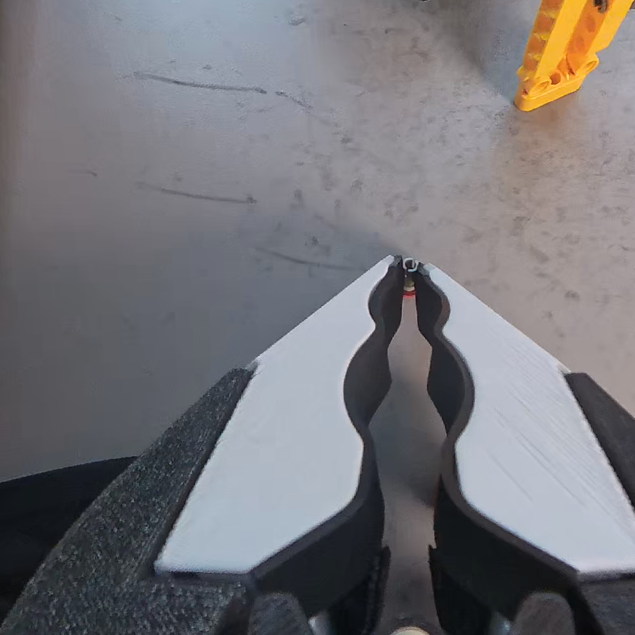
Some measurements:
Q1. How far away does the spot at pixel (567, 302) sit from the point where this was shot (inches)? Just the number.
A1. 5.8

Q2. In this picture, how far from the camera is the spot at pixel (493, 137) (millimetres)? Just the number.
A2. 159

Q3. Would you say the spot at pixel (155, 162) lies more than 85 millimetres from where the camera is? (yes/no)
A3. yes

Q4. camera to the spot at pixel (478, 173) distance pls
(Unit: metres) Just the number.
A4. 0.158

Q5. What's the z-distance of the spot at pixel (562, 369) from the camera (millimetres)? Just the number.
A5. 90

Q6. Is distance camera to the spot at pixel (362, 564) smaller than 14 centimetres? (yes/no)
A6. yes

